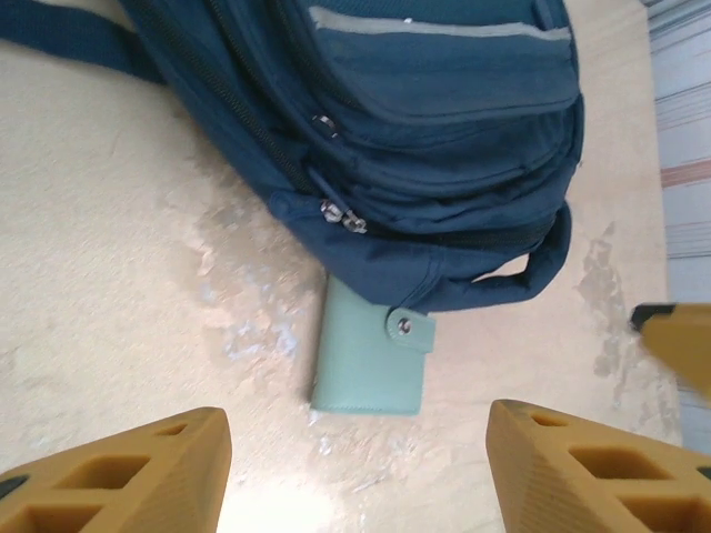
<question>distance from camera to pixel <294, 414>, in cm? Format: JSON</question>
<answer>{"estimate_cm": 24.0}</answer>
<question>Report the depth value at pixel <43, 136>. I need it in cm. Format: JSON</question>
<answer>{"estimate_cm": 18.1}</answer>
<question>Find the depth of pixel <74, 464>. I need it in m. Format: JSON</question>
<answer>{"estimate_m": 0.068}</answer>
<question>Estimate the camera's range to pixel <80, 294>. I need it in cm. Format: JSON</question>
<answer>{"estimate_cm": 18.5}</answer>
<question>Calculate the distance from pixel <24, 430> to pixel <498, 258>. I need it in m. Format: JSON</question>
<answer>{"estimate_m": 0.235}</answer>
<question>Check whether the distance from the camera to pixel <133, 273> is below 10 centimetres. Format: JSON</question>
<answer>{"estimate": false}</answer>
